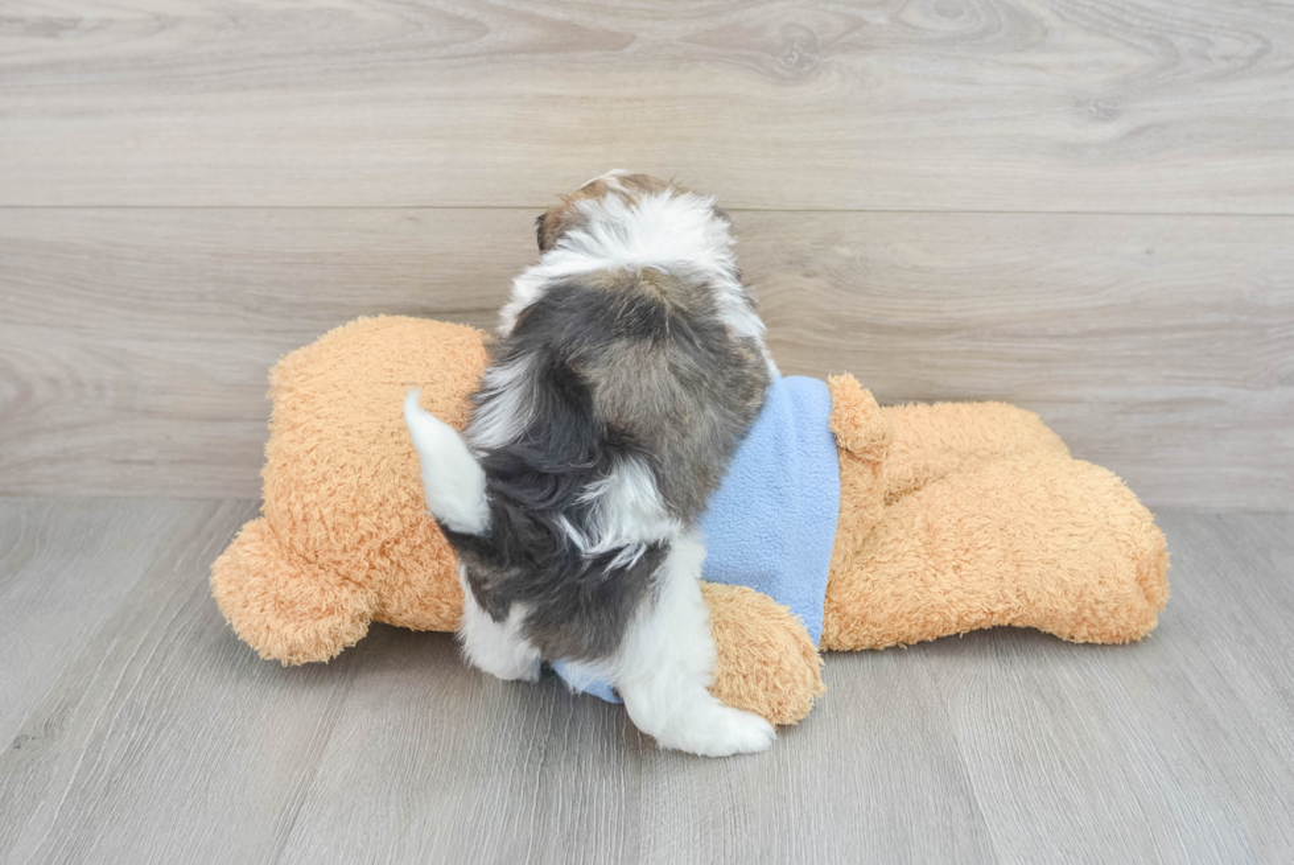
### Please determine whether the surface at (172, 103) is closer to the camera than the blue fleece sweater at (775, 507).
no

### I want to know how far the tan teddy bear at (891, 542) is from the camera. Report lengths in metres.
0.597

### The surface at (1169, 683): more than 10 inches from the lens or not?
yes

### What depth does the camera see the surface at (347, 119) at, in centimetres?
63.4

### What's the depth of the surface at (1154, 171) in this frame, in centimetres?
63.5

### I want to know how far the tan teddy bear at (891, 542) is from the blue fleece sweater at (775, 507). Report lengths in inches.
3.1

